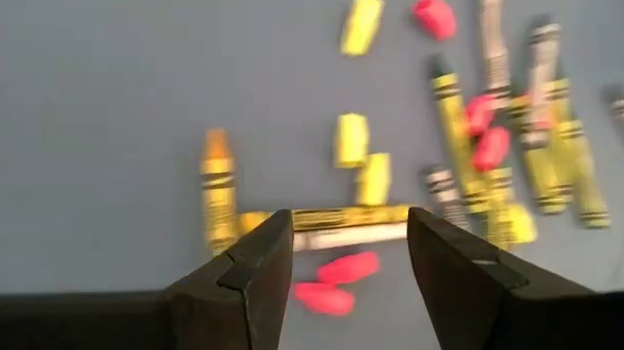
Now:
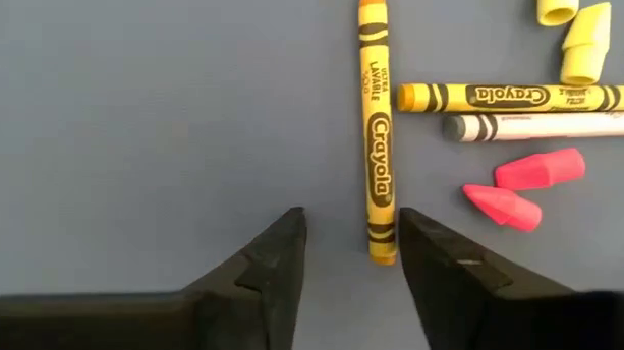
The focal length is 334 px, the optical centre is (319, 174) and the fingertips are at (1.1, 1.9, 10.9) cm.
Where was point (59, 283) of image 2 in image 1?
out of view
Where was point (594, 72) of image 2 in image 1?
[376, 201]
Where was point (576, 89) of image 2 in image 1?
[367, 210]
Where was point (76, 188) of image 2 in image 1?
out of view
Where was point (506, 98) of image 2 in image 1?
[320, 220]
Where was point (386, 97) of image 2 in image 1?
[225, 225]
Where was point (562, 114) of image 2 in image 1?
[361, 227]
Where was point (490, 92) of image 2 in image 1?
[310, 215]
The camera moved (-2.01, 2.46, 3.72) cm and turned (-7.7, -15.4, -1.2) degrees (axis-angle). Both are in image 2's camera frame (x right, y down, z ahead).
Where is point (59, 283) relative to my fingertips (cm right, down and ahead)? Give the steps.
In image 1: out of view, so can't triangulate
Estimated depth ≈ 9.8 cm
Right of the camera ≈ -7.8 cm
Down from the camera ≈ 3.3 cm
Offset = (right, down, depth) - fingertips = (-7.8, 3.3, 9.8) - (1.1, 1.9, 10.9) = (-8.9, 1.4, -1.1) cm
Would closing now pinch that exact spot? no
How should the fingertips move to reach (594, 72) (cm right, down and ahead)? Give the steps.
In image 1: (376, 201)
Lens distortion: small
With the camera's turn undone = (376, 201) rotated by (7.7, 15.4, 1.2) degrees = (475, 158)
Parallax in x = 475 - 594 = -119 px
Pixels from centre = 475 - 319 = 156 px
Depth = (focal length × move right - pixels from centre × move ahead) / parallax = (334 × (-2.01) - 156 × 3.72) / (-119) = (-671.34 - 580.32) / (-119) = -1251.66 / (-119) = 10.5 cm
Right of the camera ≈ 8.8 cm
Down from the camera ≈ -3.2 cm
Offset = (right, down, depth) - fingertips = (8.8, -3.2, 10.5) - (1.1, 1.9, 10.9) = (7.7, -5.1, -0.4) cm
Would closing now pinch that exact spot? no
